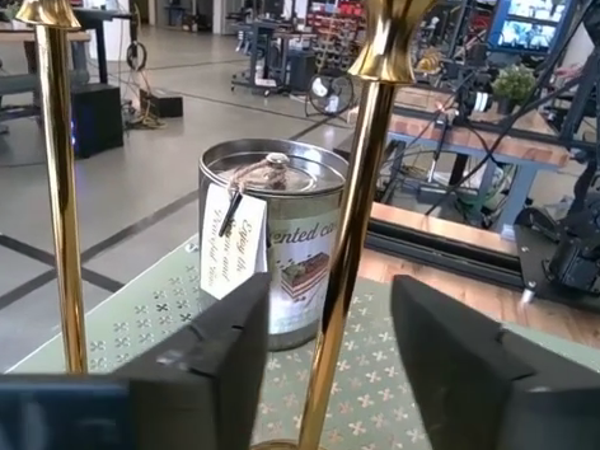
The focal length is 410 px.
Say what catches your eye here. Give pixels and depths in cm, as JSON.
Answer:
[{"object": "shiny gold candlestick holder", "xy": [350, 225], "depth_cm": 8.4}]

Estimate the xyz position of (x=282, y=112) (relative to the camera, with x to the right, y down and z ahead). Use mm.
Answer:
(-200, -1293, 4745)

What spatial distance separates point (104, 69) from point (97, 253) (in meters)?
2.167

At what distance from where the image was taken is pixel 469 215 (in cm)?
252.2

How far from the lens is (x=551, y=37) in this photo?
7.927 feet

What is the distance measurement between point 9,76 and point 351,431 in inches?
132.15

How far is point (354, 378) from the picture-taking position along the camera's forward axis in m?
0.200

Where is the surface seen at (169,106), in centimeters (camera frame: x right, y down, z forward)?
(-127.6, -116.3, 401.1)

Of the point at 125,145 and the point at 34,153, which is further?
the point at 125,145

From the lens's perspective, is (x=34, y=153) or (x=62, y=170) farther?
(x=34, y=153)

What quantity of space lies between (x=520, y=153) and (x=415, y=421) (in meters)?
1.448

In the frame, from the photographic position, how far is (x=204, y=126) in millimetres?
3986

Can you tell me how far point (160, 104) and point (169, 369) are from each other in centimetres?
424.8

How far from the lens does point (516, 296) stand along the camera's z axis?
1.845 feet

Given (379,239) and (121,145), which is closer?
(379,239)

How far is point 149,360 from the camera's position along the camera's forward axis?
64 millimetres

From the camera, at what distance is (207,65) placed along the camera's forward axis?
17.772 ft

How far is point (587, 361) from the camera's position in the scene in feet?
0.751
